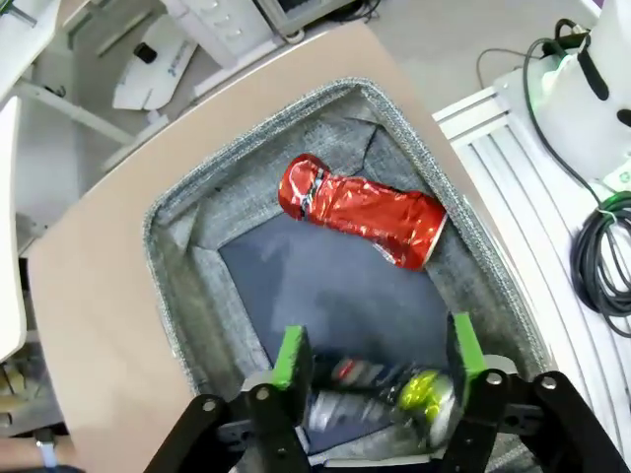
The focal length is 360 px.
**Question:** What's the distance to the spot at pixel column 226, row 281 from the camera position? I need it in inches. Round it. Just the number.
**Answer:** 13

**Question:** From this vantage point, how far off is the spot at pixel column 150, row 35? I need it in inches. Round it. Just the number.
**Answer:** 63

**Question:** Give the depth of the spot at pixel column 439, row 27 relative to the camera. I need it in inches. Round it. Just the number.
**Answer:** 48

**Question:** Taking depth into account, what's the distance between the spot at pixel column 94, row 165 and the spot at pixel column 622, row 195? I need it in inches. Round it. Just the number.
**Answer:** 79

**Question:** the depth at the spot at pixel column 622, row 195? I need it in inches. Round it. Just the number.
**Answer:** 13

**Question:** Tell me how far it is between the spot at pixel column 150, row 35 and the spot at pixel column 439, row 27. I need it in inches. Round it. Just the number.
**Answer:** 59

**Question:** How far is the spot at pixel column 390, row 167 from me, looking through this camera? I need it in inches. Round it. Just the number.
**Answer:** 11

**Question:** Depth to the spot at pixel column 94, row 165, please. I need it in inches. Round it. Just the number.
**Answer:** 62

